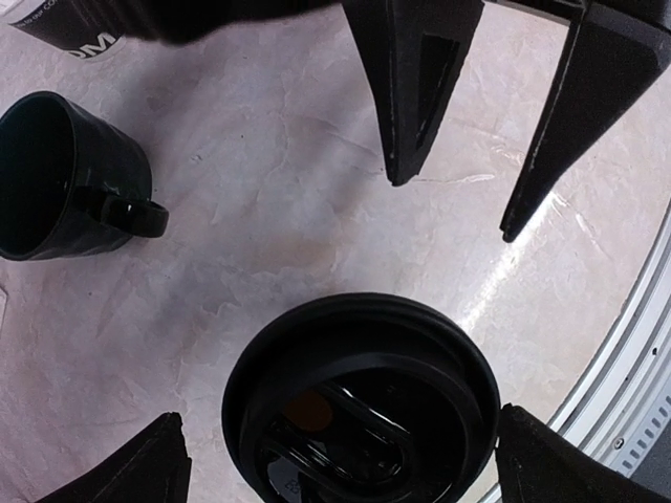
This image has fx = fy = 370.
<question>Please verify whether the lens is less than 20 centimetres from the lid at (x=362, y=403). Yes or no?</question>
<answer>Yes</answer>
<question>From where this photo was taken, how far away is the surface at (x=456, y=365) in centimeters? No need to be exact. Don't use digits.</question>
<answer>Ten centimetres</answer>
<question>What's the distance from my viewpoint to the surface at (x=194, y=347) in centimeters? No need to be exact. Don't use digits.</question>
<answer>Twenty-two centimetres</answer>
